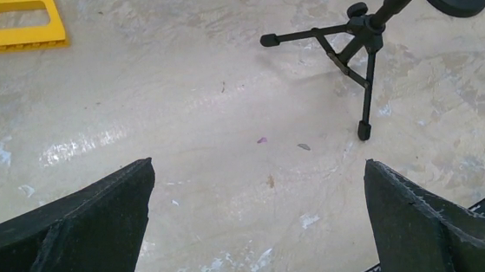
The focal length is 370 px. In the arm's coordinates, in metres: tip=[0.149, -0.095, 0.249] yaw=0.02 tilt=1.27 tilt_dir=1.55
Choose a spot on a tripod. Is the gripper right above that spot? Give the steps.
Tripod: at (363, 26)
Going straight down, the gripper lands at: (233, 229)
Gap right in the picture ≈ 0.114 m
Gap up in the picture ≈ 0.183 m
Picture right, in the arm's axes = (cos(yaw), sin(yaw)) = (cos(0.02), sin(0.02)) = (1.000, 0.020)
Picture up, in the arm's axes = (-sin(yaw), cos(yaw)) = (-0.020, 1.000)
Move = gap right × picture right + gap up × picture up = 0.114 × (1.000, 0.020) + 0.183 × (-0.020, 1.000) = (0.110, 0.185) m
Target = tip + move = (0.149, -0.095) + (0.110, 0.185) = (0.259, 0.090) m
Length of the move = √(0.110² + 0.185²) = 0.215 m
Lined up (within 0.02 m)? 0.215 ≥ 0.02, so no
